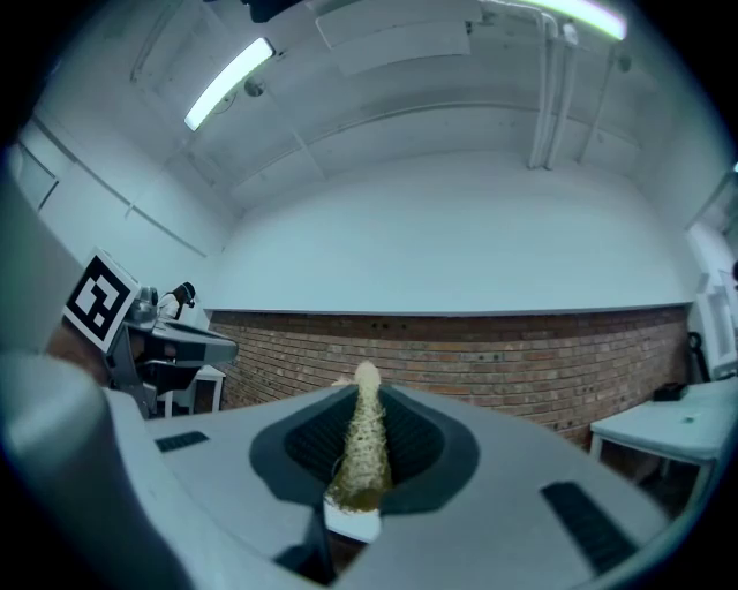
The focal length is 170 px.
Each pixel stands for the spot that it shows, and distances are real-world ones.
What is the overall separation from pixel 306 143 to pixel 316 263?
139.9cm

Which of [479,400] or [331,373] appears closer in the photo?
[479,400]

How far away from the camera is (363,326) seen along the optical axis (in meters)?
1.128

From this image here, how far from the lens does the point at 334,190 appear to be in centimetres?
161.7

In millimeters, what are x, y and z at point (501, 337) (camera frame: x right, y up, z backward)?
(735, -220, -842)

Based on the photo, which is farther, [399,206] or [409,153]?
[409,153]

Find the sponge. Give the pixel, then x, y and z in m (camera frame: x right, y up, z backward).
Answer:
(363, 444), at (-0.004, -0.085, -0.084)

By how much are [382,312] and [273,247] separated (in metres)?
1.328

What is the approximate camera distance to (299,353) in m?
1.203

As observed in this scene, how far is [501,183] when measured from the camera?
41.37 inches

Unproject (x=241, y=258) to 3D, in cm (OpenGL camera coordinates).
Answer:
(-151.9, 46.4, -175.3)

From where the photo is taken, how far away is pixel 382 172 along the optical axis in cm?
150.8

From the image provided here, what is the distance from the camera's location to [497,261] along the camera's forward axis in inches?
34.34

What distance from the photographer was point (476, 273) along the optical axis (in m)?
0.887

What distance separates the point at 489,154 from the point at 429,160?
0.604 metres

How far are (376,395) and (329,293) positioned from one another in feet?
3.536

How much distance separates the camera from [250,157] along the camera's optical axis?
1.519m

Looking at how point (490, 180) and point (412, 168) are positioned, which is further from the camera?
point (412, 168)
